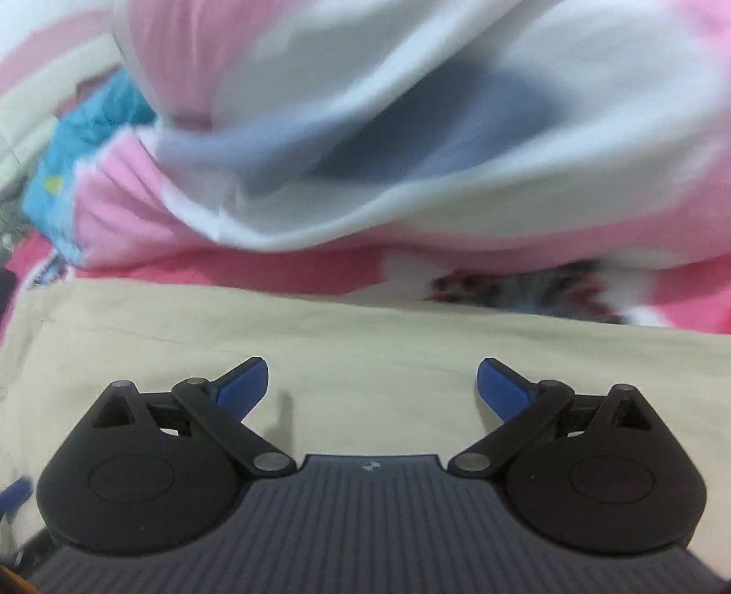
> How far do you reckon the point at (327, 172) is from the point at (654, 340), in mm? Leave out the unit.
188
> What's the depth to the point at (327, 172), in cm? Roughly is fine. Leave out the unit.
13
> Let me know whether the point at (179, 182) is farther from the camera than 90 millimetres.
yep
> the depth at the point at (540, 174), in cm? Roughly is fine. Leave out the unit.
11
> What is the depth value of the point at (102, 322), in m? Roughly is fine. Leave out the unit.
0.22
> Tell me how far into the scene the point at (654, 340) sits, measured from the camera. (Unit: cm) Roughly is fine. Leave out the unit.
14
